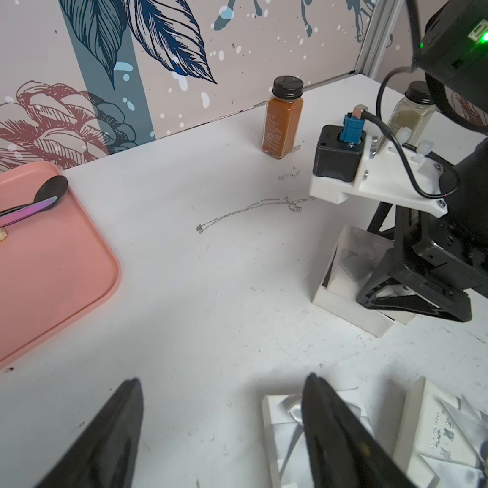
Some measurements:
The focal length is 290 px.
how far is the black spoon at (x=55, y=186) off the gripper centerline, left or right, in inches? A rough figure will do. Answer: Left by 9 inches.
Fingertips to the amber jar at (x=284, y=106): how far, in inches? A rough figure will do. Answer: Approximately 15 inches.
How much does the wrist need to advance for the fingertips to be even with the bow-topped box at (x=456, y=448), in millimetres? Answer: Approximately 49 millimetres.
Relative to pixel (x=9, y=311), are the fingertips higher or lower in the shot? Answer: Lower.
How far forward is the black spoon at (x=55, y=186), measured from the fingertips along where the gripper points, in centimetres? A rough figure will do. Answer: Approximately 31 centimetres.
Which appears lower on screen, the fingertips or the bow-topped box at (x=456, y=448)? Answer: The bow-topped box at (x=456, y=448).
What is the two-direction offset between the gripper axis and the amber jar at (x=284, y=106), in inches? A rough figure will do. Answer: Right by 4 inches; up by 2 inches.
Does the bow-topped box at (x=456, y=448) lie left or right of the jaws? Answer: Right.
